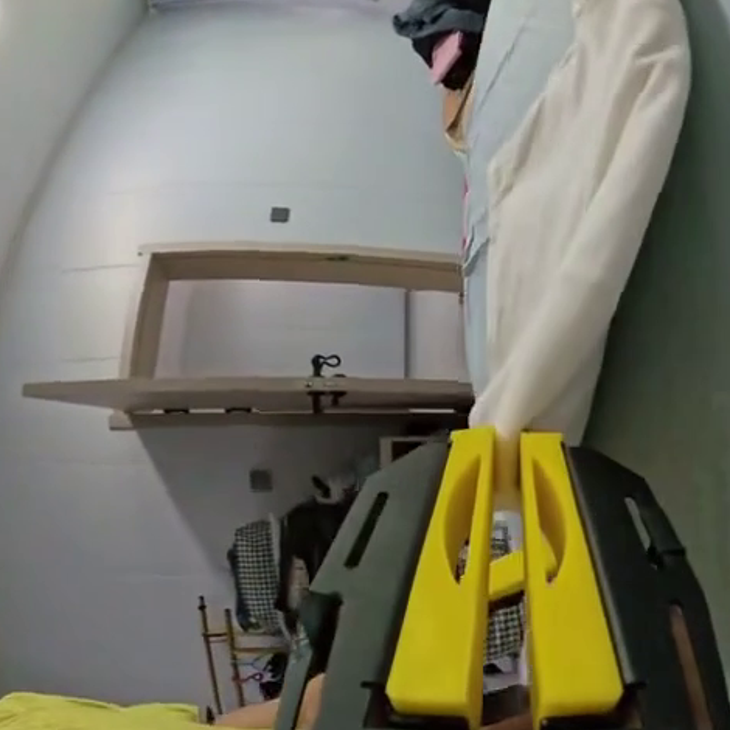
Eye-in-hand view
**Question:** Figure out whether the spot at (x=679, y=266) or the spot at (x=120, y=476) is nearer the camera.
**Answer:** Closer: the spot at (x=679, y=266)

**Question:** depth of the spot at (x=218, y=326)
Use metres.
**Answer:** Maybe 3.211m.

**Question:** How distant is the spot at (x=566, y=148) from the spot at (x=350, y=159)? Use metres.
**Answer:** I'd say 3.092m.

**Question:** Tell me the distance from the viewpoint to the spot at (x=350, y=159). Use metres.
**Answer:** Approximately 3.172m.

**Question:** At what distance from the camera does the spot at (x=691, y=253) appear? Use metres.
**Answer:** About 0.216m.

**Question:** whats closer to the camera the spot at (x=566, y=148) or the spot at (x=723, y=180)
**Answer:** The spot at (x=723, y=180) is closer to the camera.

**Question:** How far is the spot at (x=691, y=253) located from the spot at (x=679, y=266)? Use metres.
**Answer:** Straight line: 0.013m.

